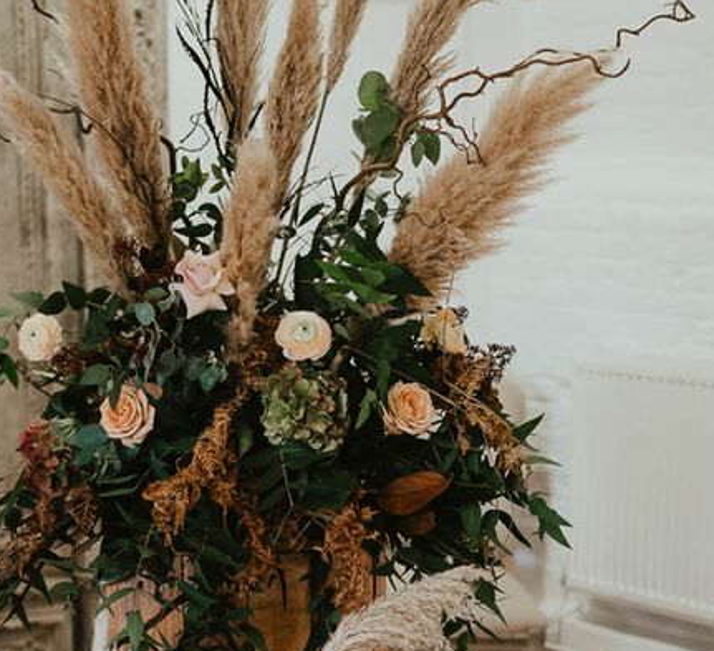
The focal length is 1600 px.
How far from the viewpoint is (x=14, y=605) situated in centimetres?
187

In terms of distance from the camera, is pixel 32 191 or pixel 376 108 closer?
pixel 376 108

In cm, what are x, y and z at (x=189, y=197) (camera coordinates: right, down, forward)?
(-20, -15, 190)

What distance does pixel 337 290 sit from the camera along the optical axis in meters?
1.81

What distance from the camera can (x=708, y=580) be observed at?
3.58 meters

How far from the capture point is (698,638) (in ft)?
12.3

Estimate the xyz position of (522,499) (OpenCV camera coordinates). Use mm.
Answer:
(193, 203, 1876)

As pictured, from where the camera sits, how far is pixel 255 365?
179 centimetres

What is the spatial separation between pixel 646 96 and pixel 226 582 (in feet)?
7.66

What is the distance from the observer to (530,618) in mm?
3623

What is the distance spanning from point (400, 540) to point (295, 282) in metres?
0.33

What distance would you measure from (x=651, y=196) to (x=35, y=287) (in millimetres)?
1447

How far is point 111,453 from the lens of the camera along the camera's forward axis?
5.81 ft

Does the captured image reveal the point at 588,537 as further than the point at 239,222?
Yes

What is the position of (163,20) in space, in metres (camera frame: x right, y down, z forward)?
(-0.42, -0.66, 3.48)

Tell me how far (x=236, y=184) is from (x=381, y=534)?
44cm

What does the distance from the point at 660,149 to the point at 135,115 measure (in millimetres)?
2246

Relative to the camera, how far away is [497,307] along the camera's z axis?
4.19 m

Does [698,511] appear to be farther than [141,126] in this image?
Yes

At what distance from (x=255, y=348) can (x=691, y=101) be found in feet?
7.18

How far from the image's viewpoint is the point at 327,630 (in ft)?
5.92
